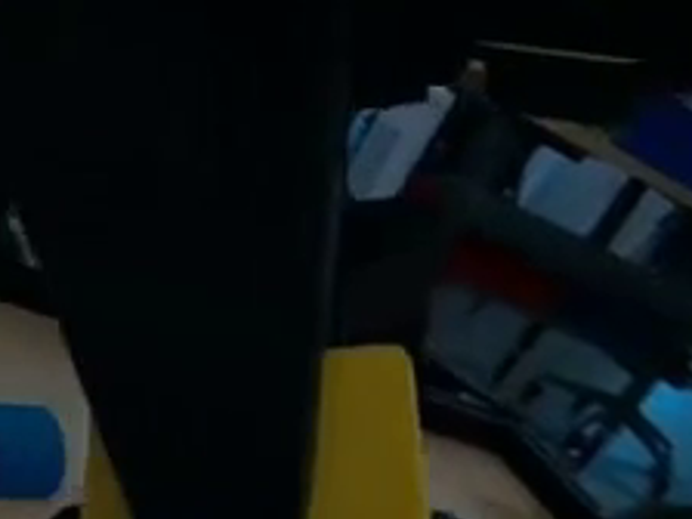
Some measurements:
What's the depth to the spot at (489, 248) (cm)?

Its depth is about 352.8 cm.

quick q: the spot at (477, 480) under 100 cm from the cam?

yes

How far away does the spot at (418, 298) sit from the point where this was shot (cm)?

It's roughly 17.5 cm from the lens.

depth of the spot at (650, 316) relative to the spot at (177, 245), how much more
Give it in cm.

373.2 cm more distance.

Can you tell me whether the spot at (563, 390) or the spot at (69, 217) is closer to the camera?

That's the spot at (69, 217).

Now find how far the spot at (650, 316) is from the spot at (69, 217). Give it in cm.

389.1 cm

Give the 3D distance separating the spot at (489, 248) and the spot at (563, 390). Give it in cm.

Looks like 67.6 cm.

